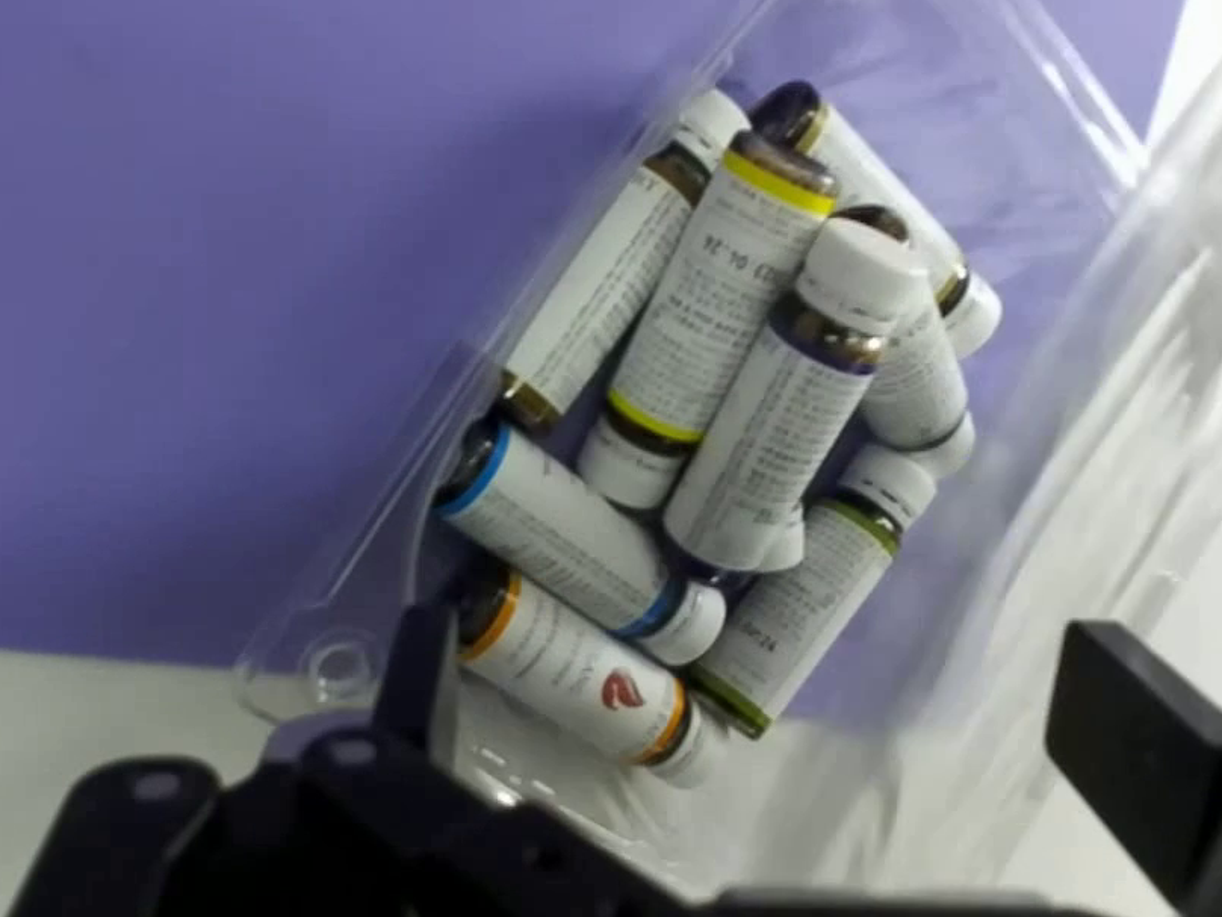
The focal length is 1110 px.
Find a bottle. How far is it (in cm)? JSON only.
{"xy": [596, 298], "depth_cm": 22.4}
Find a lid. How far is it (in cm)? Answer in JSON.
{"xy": [676, 643], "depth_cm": 25.6}
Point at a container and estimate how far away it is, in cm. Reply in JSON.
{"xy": [1160, 258], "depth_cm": 32.0}
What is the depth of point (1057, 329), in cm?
30.9
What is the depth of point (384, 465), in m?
0.239
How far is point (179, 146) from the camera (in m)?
0.209
